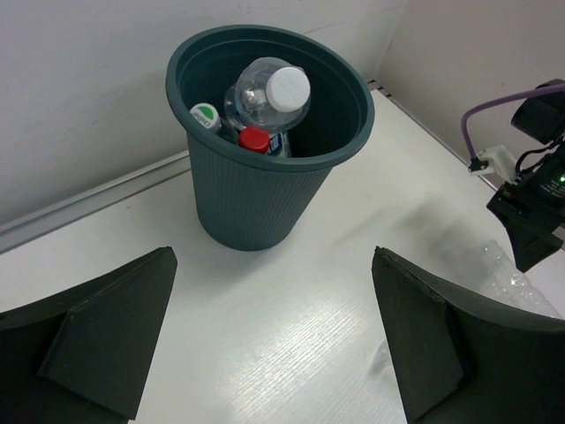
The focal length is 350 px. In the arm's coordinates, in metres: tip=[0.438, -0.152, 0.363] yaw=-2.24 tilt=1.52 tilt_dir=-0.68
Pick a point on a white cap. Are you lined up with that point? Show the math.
White cap: at (287, 84)
Spot straight below the gripper: (229, 396)
Gap right in the picture ~ 0.012 m
Gap up in the picture ~ 0.155 m
Picture right, in the arm's axes = (cos(yaw), sin(yaw)) = (cos(-2.24), sin(-2.24)) = (-0.620, -0.784)
Picture up, in the arm's axes = (-sin(yaw), cos(yaw)) = (0.784, -0.620)
Move = gap right * picture right + gap up * picture up = 0.012 * (-0.620, -0.784) + 0.155 * (0.784, -0.620) = (0.114, -0.106) m
Target = tip + move = (0.438, -0.152) + (0.114, -0.106) = (0.552, -0.258) m
Length of the move = sqrt(0.114**2 + (-0.106)**2) = 0.156 m
Lined up (within 0.02 m)? 0.156 >= 0.02, so no
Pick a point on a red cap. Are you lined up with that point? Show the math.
Red cap: at (253, 139)
Spot straight below the gripper: (229, 396)
Gap right in the picture ~ -0.006 m (measured parallel to the ground, though from here the point appears right of the landing spot)
Gap up in the picture ~ 0.196 m
Picture right, in the arm's axes = (cos(yaw), sin(yaw)) = (cos(-2.24), sin(-2.24)) = (-0.620, -0.784)
Picture up, in the arm's axes = (-sin(yaw), cos(yaw)) = (0.784, -0.620)
Move = gap right * picture right + gap up * picture up = -0.006 * (-0.620, -0.784) + 0.196 * (0.784, -0.620) = (0.157, -0.117) m
Target = tip + move = (0.438, -0.152) + (0.157, -0.117) = (0.595, -0.269) m
Length of the move = sqrt(0.157**2 + (-0.117)**2) = 0.196 m
Lined up (within 0.02 m)? 0.196 >= 0.02, so no
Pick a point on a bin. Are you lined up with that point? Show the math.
Bin: at (252, 196)
Spot straight below the gripper: (229, 396)
Gap right in the picture ~ 0.001 m
Gap up in the picture ~ 0.176 m
Picture right, in the arm's axes = (cos(yaw), sin(yaw)) = (cos(-2.24), sin(-2.24)) = (-0.620, -0.784)
Picture up, in the arm's axes = (-sin(yaw), cos(yaw)) = (0.784, -0.620)
Move = gap right * picture right + gap up * picture up = 0.001 * (-0.620, -0.784) + 0.176 * (0.784, -0.620) = (0.137, -0.110) m
Target = tip + move = (0.438, -0.152) + (0.137, -0.110) = (0.575, -0.262) m
Length of the move = sqrt(0.137**2 + (-0.110)**2) = 0.176 m
Lined up (within 0.02 m)? 0.176 >= 0.02, so no
